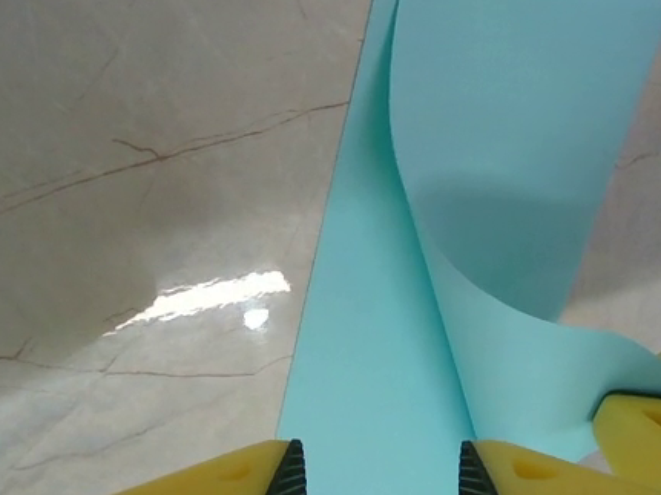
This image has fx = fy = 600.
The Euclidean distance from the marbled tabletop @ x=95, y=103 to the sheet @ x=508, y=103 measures 3.6 in.
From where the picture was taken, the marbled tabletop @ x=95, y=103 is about 3.6 in away.
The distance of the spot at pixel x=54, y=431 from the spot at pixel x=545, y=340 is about 4.1 in.
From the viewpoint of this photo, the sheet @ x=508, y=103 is 5.5 in away.
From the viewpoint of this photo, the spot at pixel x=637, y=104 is 6.6 in away.
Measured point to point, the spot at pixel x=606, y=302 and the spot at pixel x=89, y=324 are 6.6 in apart.
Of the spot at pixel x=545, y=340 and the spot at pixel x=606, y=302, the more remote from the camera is the spot at pixel x=606, y=302.
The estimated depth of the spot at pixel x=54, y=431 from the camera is 4.3 in.
